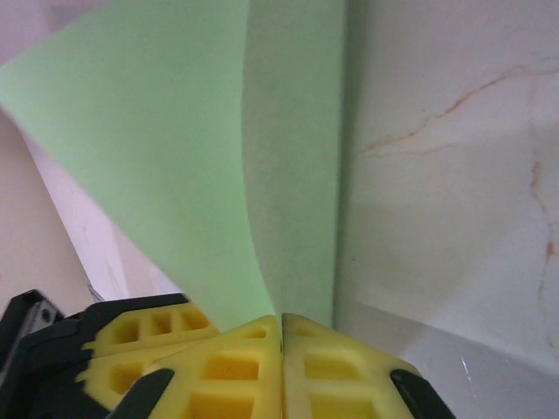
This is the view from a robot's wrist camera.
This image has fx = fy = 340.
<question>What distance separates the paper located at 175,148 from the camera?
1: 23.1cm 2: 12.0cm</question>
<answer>2: 12.0cm</answer>
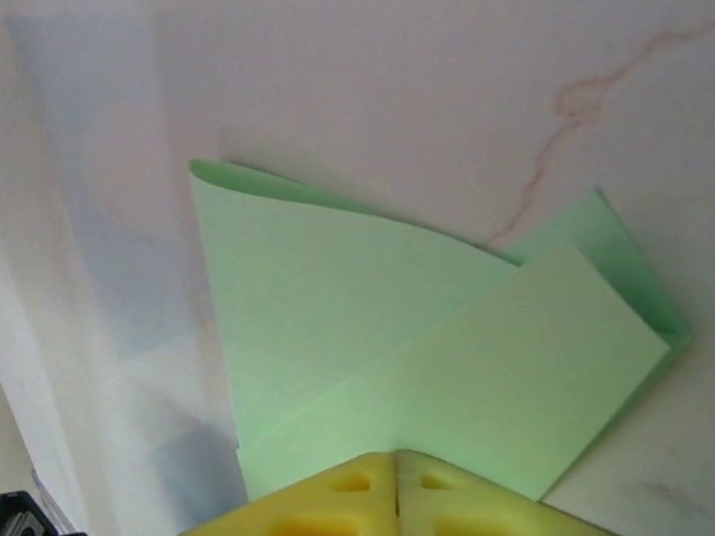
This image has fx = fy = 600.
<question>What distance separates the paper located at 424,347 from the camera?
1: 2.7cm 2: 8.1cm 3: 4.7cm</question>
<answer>2: 8.1cm</answer>
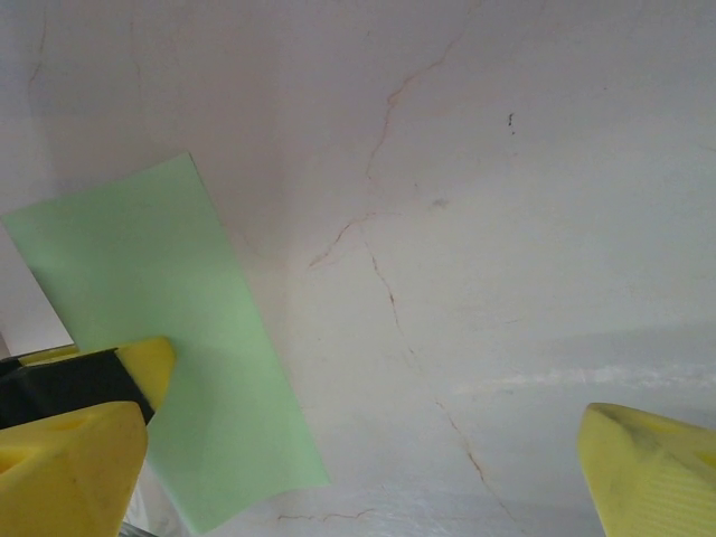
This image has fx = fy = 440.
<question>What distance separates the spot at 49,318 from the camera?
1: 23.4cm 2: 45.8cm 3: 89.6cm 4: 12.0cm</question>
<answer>2: 45.8cm</answer>
